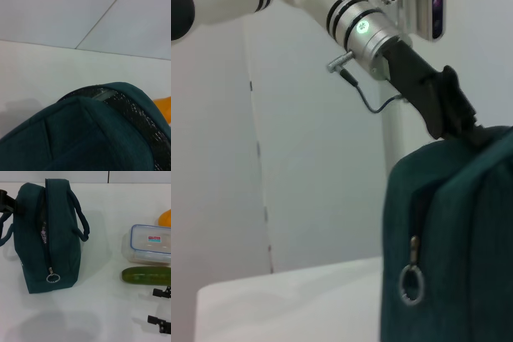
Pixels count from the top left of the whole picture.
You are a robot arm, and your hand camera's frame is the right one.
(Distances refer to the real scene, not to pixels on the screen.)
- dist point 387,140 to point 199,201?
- 53.2 cm.
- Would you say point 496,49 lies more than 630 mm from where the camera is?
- Yes.
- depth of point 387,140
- 132.2 cm.
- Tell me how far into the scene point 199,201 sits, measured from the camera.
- 138.5 cm.
